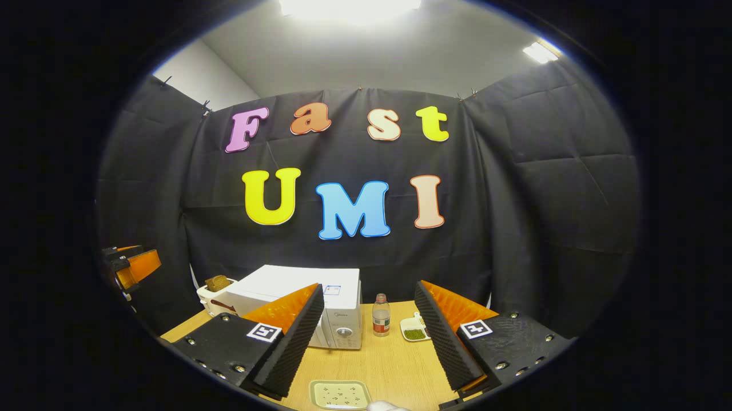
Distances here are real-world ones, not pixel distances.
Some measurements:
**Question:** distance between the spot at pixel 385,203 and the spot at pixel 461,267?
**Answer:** The straight-line distance between the spot at pixel 385,203 and the spot at pixel 461,267 is 572 millimeters.

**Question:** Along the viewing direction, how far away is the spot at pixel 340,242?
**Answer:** From where the picture was taken, the spot at pixel 340,242 is about 835 millimeters away.

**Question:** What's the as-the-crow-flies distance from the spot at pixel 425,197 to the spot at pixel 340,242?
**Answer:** The spot at pixel 425,197 and the spot at pixel 340,242 are 481 millimeters apart.

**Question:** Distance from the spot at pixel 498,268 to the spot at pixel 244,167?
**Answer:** The straight-line distance between the spot at pixel 244,167 and the spot at pixel 498,268 is 1433 millimeters.

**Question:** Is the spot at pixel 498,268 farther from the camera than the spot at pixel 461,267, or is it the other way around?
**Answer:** Measured from the camera, the farther of the spot at pixel 498,268 and the spot at pixel 461,267 is the spot at pixel 461,267.

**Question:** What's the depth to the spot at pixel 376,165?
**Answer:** The image puts the spot at pixel 376,165 at a depth of 869 millimeters.

